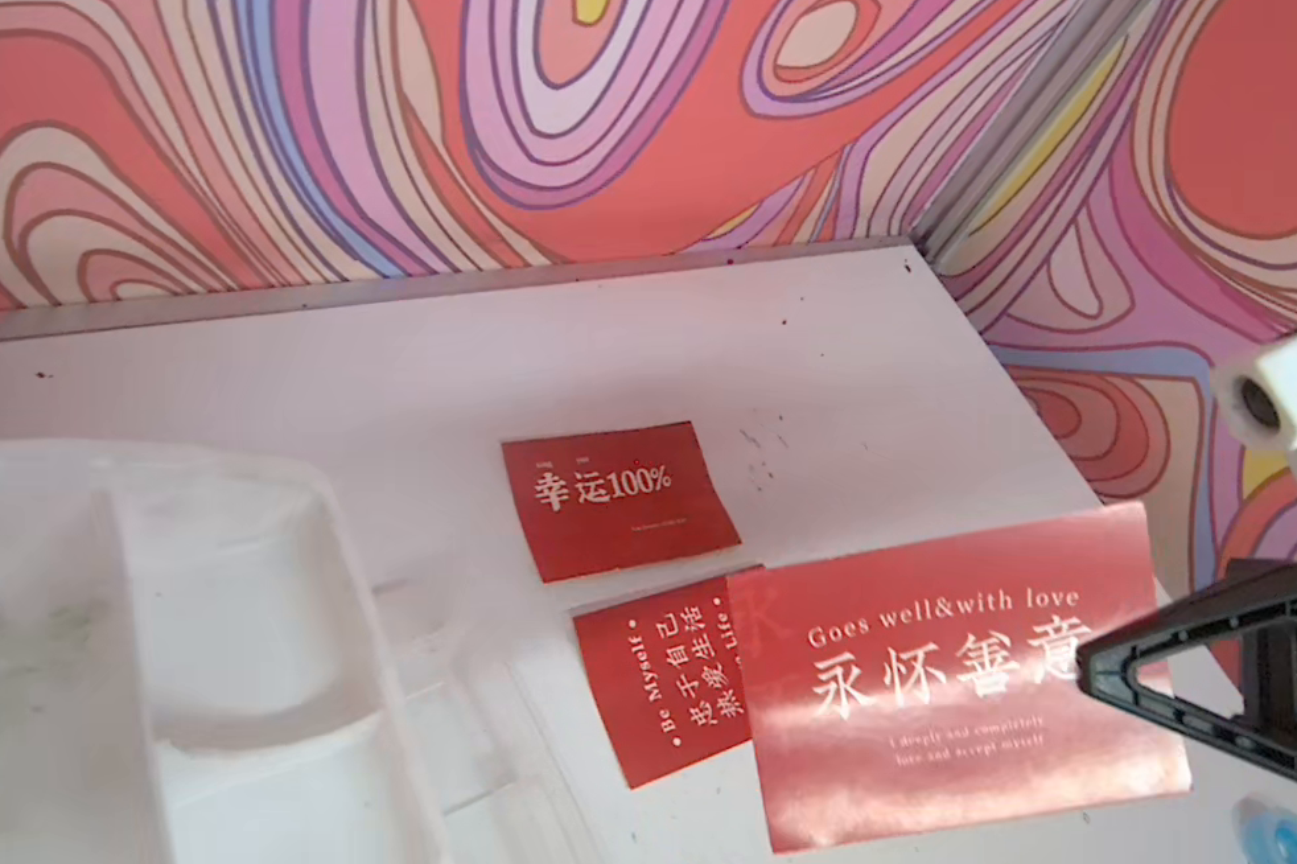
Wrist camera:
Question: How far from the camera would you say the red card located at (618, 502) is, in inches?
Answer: Roughly 23 inches from the viewpoint.

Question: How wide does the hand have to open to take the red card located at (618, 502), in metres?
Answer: Approximately 0.09 metres.

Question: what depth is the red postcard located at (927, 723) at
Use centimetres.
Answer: Depth: 32 centimetres.

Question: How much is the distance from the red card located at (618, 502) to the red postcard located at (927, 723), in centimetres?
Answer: Best guess: 28 centimetres.

